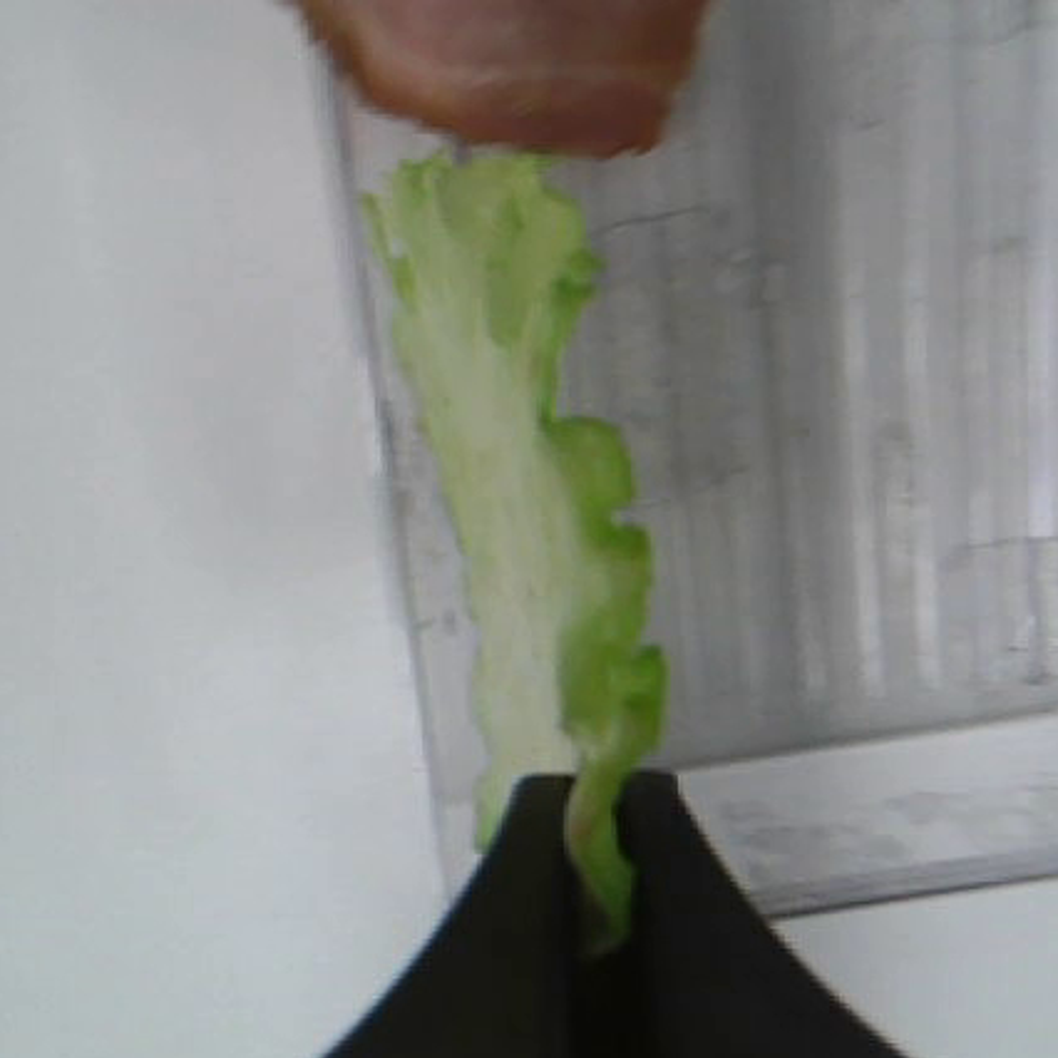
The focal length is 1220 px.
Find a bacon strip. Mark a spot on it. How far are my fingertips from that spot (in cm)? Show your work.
Where the fingertips would meet: at (585, 864), depth ≈ 12.1 cm
Bacon strip: at (550, 75), depth ≈ 20.8 cm
Forward = object depth - fingertip depth = 20.8 - 12.1 = 8.7 cm
Right of the fingertips ≈ -0.6 cm
Down from the fingertips ≈ -11.0 cm
Distance = sqrt(forward^2 + right^2 + down^2) = sqrt(8.7^2 + (-0.6)^2 + (-11.0)^2) = 14.0 cm
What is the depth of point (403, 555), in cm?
23.4
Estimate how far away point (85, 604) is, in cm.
23.3
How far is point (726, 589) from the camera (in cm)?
23.9
